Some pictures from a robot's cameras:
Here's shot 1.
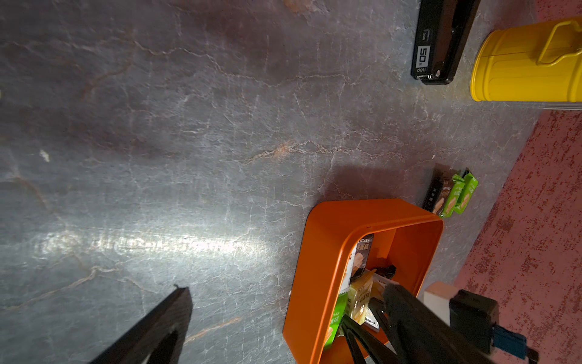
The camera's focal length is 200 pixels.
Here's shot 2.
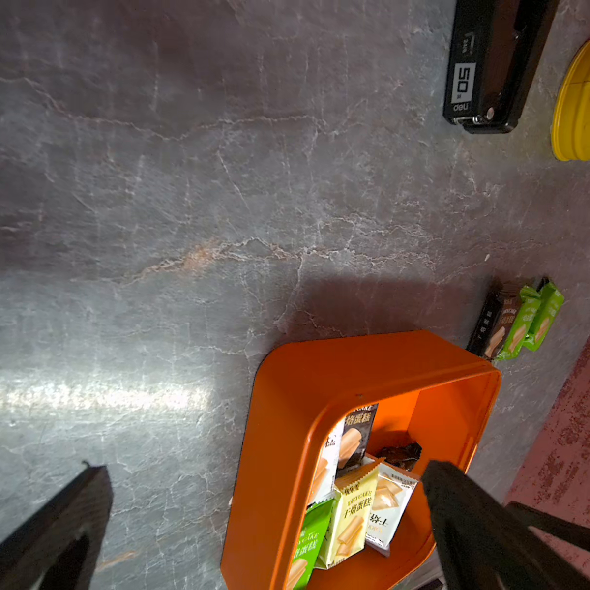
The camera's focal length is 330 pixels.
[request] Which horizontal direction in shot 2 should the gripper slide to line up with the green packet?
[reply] right
